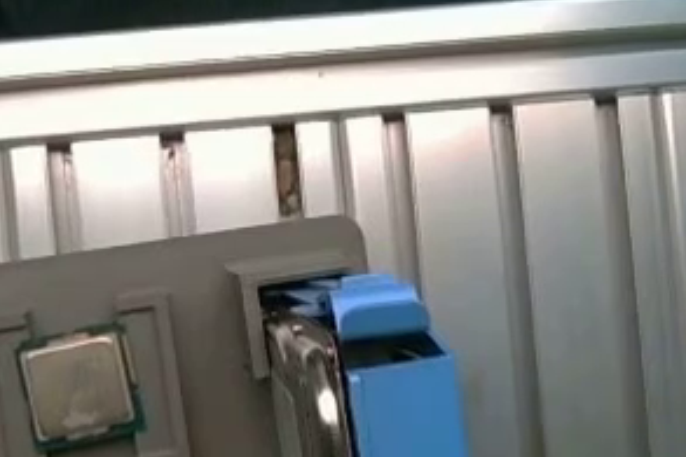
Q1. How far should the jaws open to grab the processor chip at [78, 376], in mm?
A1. 34mm.

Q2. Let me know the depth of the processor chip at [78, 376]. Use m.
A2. 0.307m.

